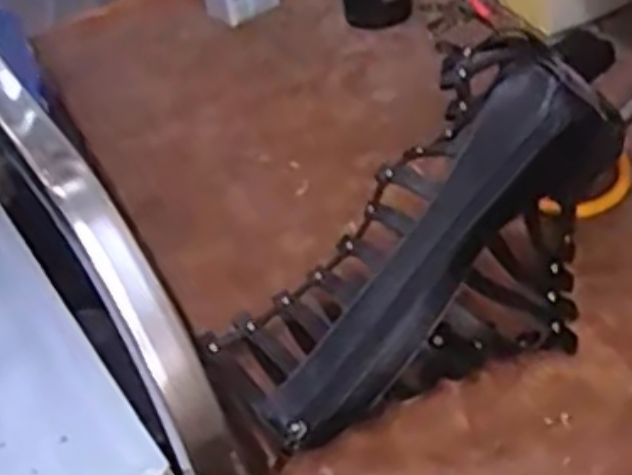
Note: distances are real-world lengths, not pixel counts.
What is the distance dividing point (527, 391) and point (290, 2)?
54.0 cm

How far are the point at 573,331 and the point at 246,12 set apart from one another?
1.811 ft

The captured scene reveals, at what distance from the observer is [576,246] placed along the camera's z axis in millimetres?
685

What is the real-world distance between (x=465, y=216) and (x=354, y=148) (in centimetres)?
25.3

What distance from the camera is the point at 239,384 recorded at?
65.8cm

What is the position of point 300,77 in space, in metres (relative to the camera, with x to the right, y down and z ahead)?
(-0.013, -0.140, 0.878)

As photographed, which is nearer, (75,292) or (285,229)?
(285,229)

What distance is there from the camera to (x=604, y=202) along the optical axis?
0.713m

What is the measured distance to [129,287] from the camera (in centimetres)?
52.7

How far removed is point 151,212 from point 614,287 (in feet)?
1.178

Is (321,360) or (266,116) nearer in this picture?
(321,360)

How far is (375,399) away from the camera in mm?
571

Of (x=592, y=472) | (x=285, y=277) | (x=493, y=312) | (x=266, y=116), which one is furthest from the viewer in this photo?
(x=266, y=116)

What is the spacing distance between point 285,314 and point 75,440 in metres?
0.156

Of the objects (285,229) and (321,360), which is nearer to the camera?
(321,360)

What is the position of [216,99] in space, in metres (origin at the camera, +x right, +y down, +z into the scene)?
(-0.094, -0.131, 0.956)

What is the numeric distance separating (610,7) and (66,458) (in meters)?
0.631

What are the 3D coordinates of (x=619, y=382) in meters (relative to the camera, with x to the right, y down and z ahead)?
(0.181, 0.086, 0.583)

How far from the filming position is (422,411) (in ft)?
1.939

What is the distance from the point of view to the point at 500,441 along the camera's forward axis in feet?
1.861

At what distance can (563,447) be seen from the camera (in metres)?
0.556

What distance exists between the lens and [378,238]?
0.665 meters

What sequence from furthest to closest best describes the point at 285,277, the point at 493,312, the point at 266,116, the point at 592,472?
the point at 266,116 → the point at 285,277 → the point at 493,312 → the point at 592,472
